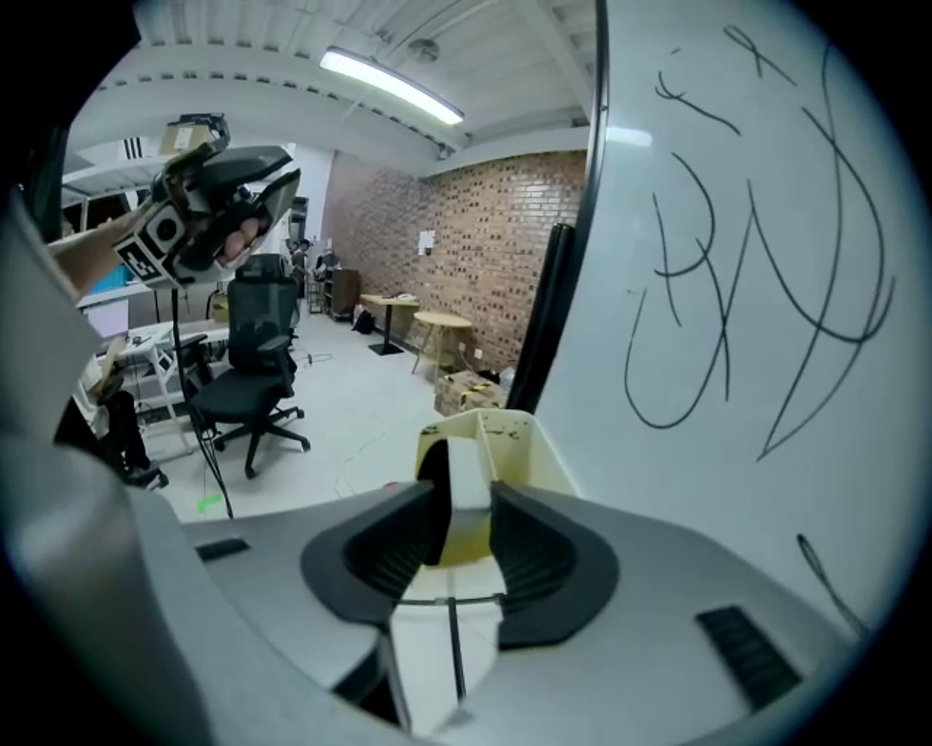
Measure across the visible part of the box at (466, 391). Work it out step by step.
Real size ≈ 54.2 cm
Endpoints: (435, 397), (498, 386)
Size in pixels = √((498 − 435)² + (397 − 386)²) = 64 px
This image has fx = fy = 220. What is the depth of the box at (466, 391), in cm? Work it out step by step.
Depth = focal length × real size / size in pixels = 220 × 54.2 / 64 = 186.3 cm
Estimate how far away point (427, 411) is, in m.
1.88
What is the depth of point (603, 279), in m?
0.11
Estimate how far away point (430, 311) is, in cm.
275.5
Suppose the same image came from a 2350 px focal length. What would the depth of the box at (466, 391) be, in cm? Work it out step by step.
Depth = focal length × real size / size in pixels = 2350 × 54.2 / 64 = 1990.2 cm
